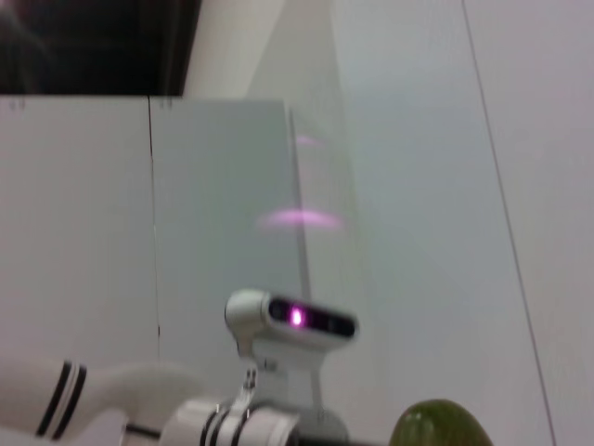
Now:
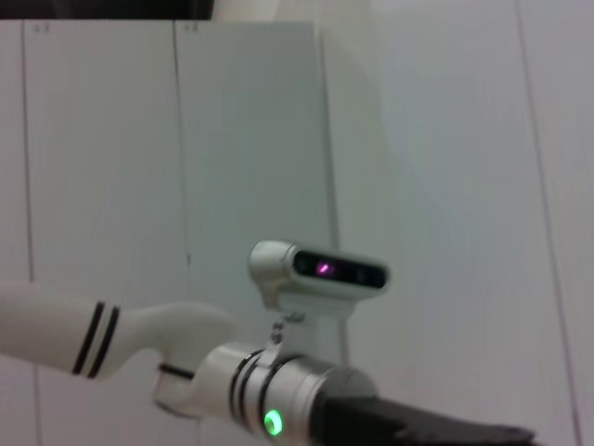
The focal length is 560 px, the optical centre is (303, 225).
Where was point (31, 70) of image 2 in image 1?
[4, 144]
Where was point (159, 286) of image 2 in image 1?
[128, 361]
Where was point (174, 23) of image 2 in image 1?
[148, 100]
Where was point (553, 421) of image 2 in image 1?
out of view
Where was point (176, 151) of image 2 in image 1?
[149, 222]
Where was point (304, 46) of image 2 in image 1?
[275, 122]
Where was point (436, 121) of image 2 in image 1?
[406, 184]
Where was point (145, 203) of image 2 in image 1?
[115, 274]
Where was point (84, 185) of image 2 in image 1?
[54, 257]
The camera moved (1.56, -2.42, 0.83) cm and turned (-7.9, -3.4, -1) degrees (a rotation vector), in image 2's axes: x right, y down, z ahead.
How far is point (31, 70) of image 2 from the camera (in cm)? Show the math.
Match in image 1: (4, 144)
Lens distortion: small
Without the rotation = (4, 144) rotated by (7.9, 3.4, 1) degrees = (39, 62)
Parallax in x = 39 - 31 = 8 px, too small to triangulate
Estimated depth ≈ 131.4 cm
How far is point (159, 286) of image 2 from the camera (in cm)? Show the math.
Match in image 1: (128, 361)
Lens distortion: small
Without the rotation = (128, 361) rotated by (7.9, 3.4, 1) degrees = (166, 277)
Parallax in y = 277 - 286 = -9 px, too small to triangulate
Estimated depth ≈ 130.9 cm
